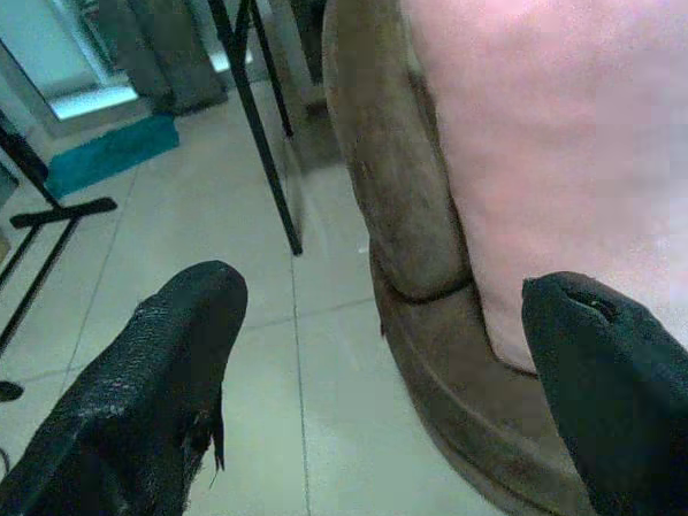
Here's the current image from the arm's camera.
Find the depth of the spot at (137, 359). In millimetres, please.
64 millimetres
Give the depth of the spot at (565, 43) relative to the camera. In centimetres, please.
27.0 centimetres
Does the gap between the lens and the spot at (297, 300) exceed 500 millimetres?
yes
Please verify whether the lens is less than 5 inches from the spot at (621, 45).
no
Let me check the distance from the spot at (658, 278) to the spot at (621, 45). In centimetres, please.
16.7 centimetres
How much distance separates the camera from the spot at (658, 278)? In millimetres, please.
333 millimetres
